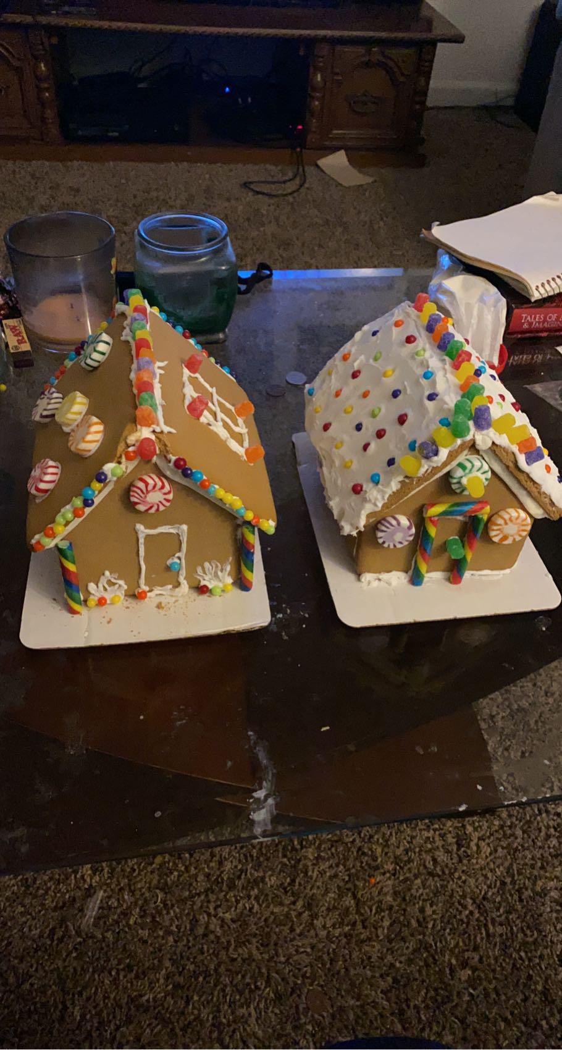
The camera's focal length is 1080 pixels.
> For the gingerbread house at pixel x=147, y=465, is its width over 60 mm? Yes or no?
Yes
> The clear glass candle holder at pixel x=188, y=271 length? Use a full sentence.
The estimate for the length of the clear glass candle holder at pixel x=188, y=271 is 122 mm.
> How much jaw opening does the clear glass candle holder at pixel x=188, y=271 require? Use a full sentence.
To grasp the clear glass candle holder at pixel x=188, y=271, the gripper must open about 86 mm.
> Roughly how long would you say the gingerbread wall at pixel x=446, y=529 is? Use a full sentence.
The maximum extent of the gingerbread wall at pixel x=446, y=529 is roughly 117 mm.
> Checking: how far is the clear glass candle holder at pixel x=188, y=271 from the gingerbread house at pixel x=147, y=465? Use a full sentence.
The clear glass candle holder at pixel x=188, y=271 and the gingerbread house at pixel x=147, y=465 sit about 322 mm from each other.
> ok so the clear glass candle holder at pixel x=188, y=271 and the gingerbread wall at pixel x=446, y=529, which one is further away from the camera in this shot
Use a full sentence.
Of the clear glass candle holder at pixel x=188, y=271 and the gingerbread wall at pixel x=446, y=529, the one with the larger depth is the clear glass candle holder.
